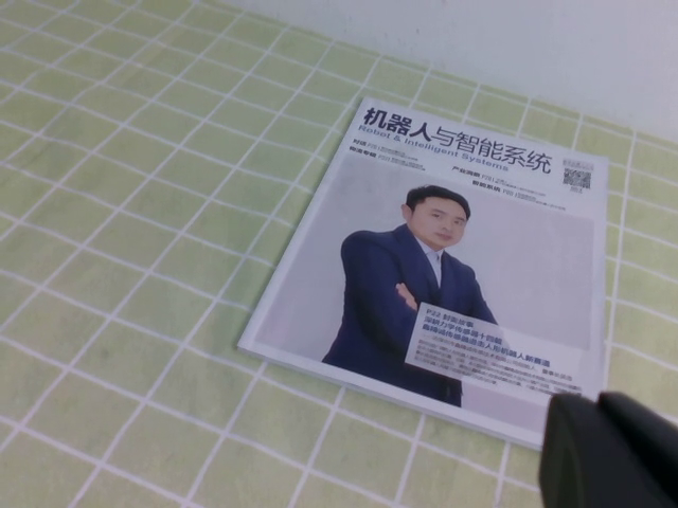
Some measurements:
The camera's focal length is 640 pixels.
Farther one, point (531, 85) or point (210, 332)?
point (531, 85)
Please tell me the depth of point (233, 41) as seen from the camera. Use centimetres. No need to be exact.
59
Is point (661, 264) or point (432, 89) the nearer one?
point (661, 264)
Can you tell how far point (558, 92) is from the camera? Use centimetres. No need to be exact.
57
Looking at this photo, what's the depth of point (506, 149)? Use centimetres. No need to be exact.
53
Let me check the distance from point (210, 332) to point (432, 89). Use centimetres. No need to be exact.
32
